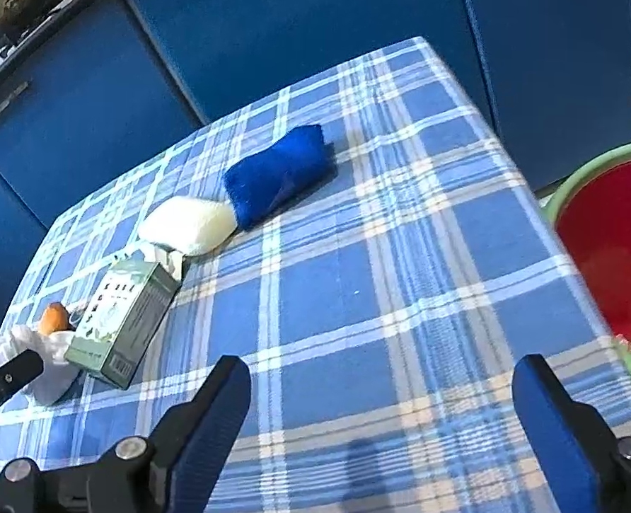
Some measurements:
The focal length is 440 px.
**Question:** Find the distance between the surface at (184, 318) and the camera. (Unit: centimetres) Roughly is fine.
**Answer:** 27 centimetres

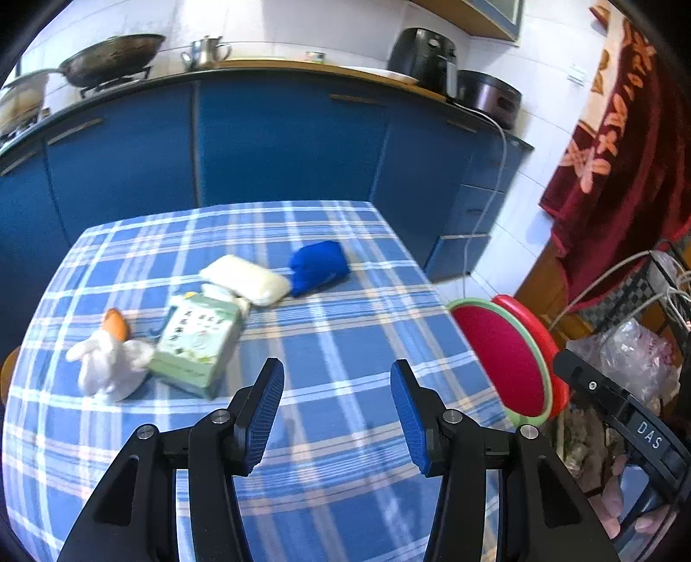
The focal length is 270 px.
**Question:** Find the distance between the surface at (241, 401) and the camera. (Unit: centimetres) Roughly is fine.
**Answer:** 8 centimetres

